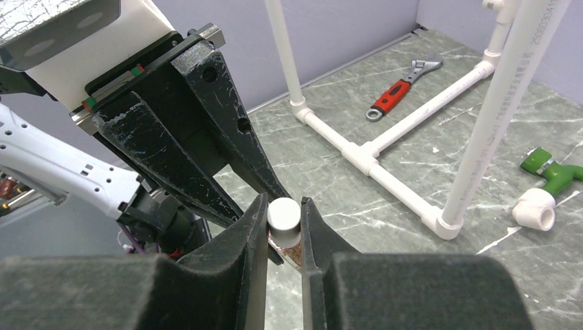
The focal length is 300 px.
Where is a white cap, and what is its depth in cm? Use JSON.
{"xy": [284, 211], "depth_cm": 13.2}
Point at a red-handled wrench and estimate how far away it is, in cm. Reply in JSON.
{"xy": [421, 67], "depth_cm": 67.9}
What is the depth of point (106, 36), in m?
0.12
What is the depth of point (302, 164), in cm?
59.4
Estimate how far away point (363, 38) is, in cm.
79.5
